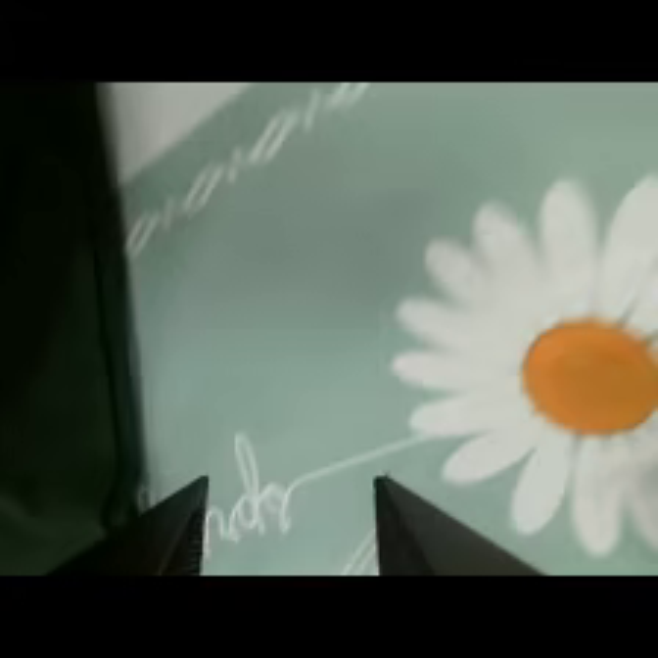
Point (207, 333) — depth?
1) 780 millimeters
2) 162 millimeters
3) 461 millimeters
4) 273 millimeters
4
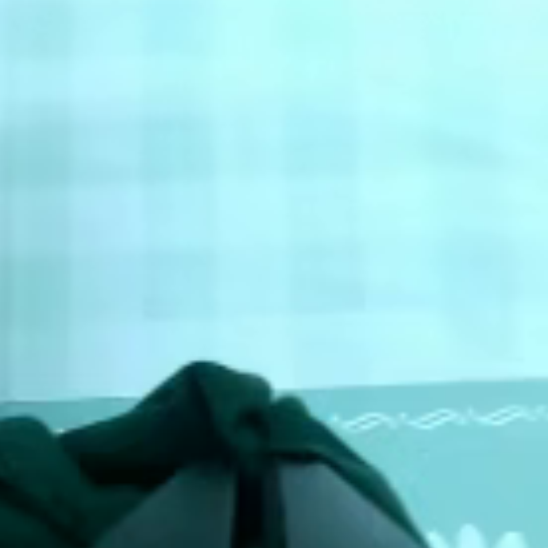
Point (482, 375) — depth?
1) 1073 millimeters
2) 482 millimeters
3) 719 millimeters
2
